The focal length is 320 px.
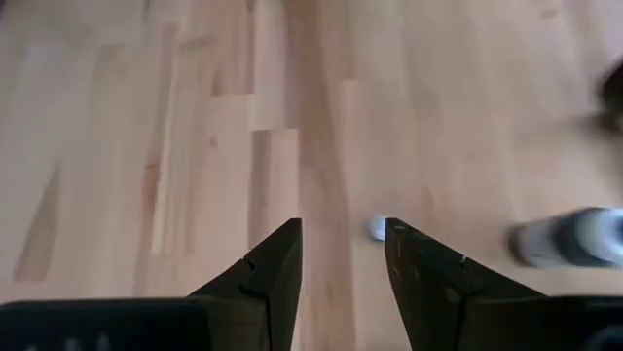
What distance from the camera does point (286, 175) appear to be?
285mm

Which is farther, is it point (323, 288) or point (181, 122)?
point (181, 122)

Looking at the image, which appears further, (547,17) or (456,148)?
(547,17)

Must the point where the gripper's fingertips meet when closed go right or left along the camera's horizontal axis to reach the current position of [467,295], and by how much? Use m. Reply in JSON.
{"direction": "right", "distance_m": 0.018}

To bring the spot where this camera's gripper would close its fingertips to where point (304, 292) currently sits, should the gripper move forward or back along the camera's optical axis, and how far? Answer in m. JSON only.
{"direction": "forward", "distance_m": 0.146}

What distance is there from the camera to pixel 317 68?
1.030 ft

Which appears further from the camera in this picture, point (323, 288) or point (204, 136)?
point (204, 136)

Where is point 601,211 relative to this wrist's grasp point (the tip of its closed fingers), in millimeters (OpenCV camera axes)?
(143, 0, 59)

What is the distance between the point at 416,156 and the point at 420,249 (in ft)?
0.697

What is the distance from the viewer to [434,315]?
7.0cm

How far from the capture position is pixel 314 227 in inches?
10.59

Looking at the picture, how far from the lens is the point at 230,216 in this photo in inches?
10.97

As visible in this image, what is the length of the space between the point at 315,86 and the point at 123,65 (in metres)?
0.212

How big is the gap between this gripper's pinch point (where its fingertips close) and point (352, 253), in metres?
0.159

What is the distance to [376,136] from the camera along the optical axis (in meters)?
0.288

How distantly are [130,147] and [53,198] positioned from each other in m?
0.087

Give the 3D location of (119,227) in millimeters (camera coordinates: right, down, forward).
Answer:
(-179, 46, 285)

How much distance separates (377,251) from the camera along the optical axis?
0.850 feet

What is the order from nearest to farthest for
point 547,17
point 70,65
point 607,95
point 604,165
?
1. point 607,95
2. point 604,165
3. point 547,17
4. point 70,65

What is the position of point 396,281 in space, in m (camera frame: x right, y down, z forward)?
(0.023, 0.030, 0.092)

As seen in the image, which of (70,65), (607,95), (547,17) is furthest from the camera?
(70,65)

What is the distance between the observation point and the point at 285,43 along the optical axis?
32.6 centimetres

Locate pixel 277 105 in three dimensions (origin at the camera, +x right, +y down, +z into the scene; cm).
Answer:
(-3.7, -6.9, 30.6)

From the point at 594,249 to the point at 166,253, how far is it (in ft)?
0.986

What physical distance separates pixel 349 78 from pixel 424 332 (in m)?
0.268

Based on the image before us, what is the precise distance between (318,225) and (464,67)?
0.670 ft

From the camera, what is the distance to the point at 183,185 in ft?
0.954
